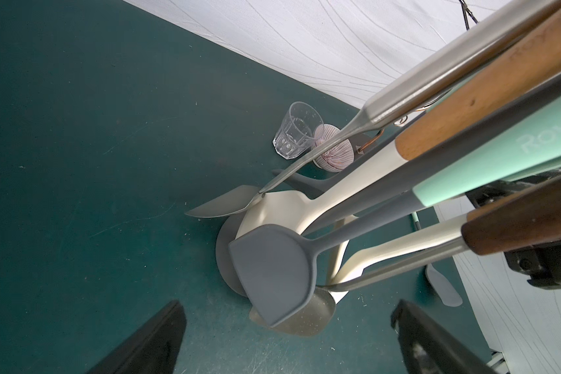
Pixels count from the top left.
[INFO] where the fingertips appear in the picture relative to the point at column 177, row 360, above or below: above
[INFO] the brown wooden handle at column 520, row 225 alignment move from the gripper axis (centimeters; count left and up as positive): -9, 4
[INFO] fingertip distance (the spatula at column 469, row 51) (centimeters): 13
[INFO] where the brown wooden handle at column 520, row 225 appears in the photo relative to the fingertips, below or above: above
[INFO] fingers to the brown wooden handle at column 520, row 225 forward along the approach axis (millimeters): 9
